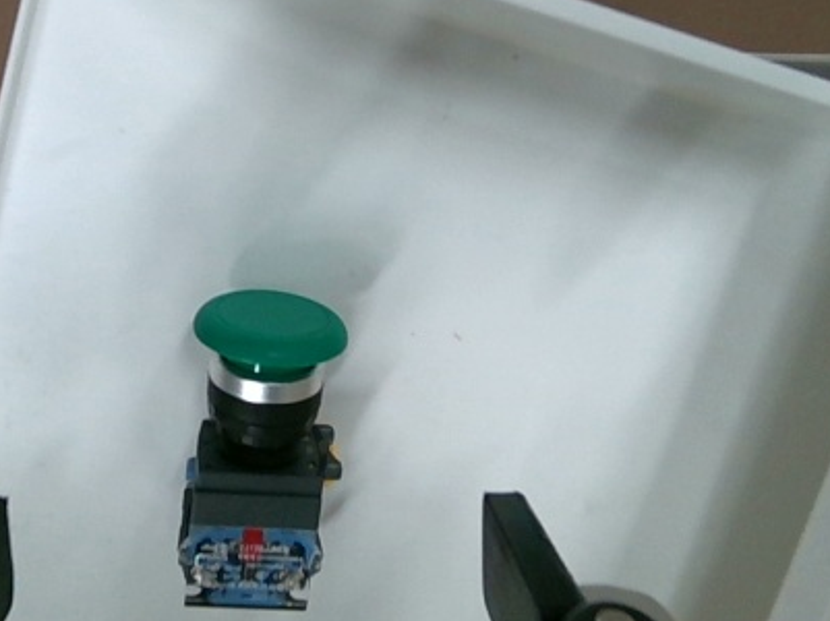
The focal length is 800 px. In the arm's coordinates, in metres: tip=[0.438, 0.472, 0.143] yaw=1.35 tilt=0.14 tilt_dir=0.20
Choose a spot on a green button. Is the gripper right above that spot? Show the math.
Green button: pixel (274, 336)
Spot straight below the gripper: (245, 427)
Gap right in the picture ≈ 0.007 m
Gap up in the picture ≈ 0.023 m
Picture right, in the arm's axes = (cos(yaw), sin(yaw)) = (cos(1.35), sin(1.35)) = (0.219, 0.976)
Picture up, in the arm's axes = (-sin(yaw), cos(yaw)) = (-0.976, 0.219)
Move = gap right · picture right + gap up · picture up = 0.007 · (0.219, 0.976) + 0.023 · (-0.976, 0.219) = (-0.021, 0.012) m
Goal = tip + move = (0.438, 0.472) + (-0.021, 0.012) = (0.417, 0.484) m
Distance to move = √((-0.021)² + 0.012²) = 0.024 m
Lined up (within 0.02 m)? 0.024 ≥ 0.02, so no
